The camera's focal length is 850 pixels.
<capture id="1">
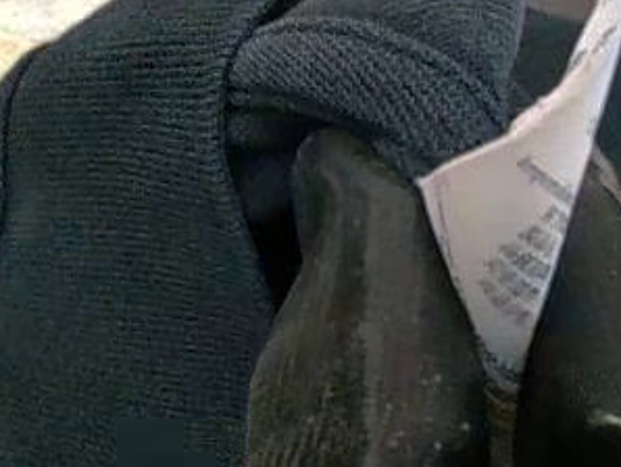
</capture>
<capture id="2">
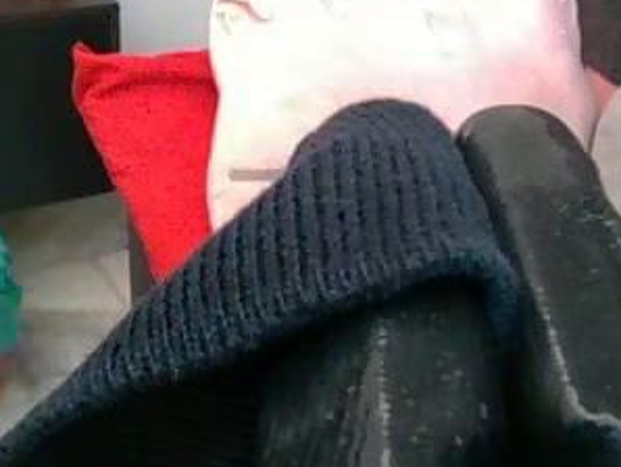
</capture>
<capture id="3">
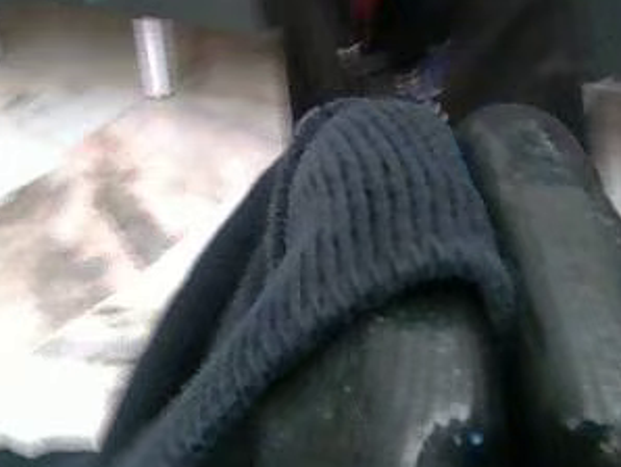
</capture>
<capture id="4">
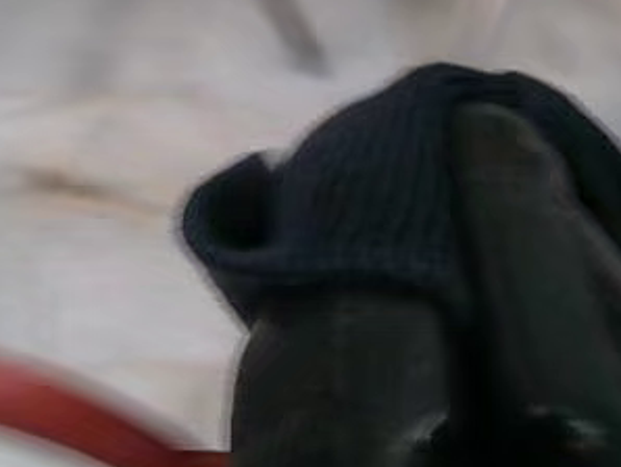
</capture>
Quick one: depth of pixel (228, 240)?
3.0 inches
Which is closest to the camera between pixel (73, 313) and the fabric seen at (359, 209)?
the fabric seen at (359, 209)
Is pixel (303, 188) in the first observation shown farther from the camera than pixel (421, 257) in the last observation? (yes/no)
yes
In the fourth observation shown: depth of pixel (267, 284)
2.6 inches
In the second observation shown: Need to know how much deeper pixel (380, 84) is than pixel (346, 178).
25.8 inches
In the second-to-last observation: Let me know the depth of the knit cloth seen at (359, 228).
2.5 inches
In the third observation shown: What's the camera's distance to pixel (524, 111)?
3.2 inches
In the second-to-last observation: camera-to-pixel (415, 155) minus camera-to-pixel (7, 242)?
-46.0 inches
